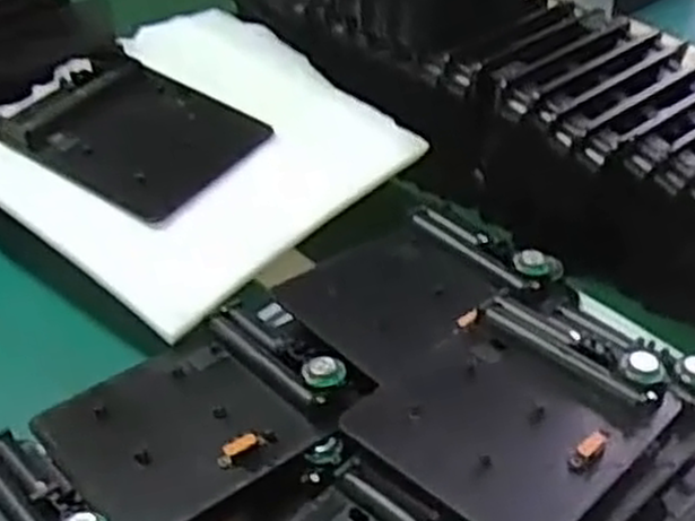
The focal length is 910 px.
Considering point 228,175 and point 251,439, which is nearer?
point 251,439

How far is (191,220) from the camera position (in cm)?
53.5

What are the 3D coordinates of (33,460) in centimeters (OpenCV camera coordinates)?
(-14.7, 9.5, 42.7)

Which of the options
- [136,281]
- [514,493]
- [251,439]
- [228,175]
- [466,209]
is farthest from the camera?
[466,209]

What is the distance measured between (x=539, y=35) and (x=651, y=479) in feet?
1.089

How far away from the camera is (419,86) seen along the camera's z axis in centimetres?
63.1

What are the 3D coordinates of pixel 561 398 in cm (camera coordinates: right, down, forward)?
(10.3, 6.6, 42.7)

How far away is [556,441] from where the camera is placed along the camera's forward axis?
0.406 metres

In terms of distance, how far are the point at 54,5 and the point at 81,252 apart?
0.217 m

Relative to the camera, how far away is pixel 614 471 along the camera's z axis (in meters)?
0.392

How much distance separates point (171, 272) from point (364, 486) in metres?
0.175

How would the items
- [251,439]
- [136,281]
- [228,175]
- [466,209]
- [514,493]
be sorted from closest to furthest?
1. [514,493]
2. [251,439]
3. [136,281]
4. [228,175]
5. [466,209]

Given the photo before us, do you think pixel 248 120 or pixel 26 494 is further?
pixel 248 120

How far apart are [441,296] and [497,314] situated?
4.8 cm

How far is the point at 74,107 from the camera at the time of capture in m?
0.587

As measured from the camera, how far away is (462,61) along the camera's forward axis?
60.4 cm

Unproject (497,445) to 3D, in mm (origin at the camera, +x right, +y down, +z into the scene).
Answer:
(69, 85, 405)

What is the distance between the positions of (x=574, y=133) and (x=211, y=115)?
9.00 inches

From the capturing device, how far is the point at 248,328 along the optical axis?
490 mm

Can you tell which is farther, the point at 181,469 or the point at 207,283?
the point at 207,283

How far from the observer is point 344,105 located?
23.94 inches

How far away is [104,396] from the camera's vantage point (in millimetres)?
462

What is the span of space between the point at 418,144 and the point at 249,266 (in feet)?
0.494
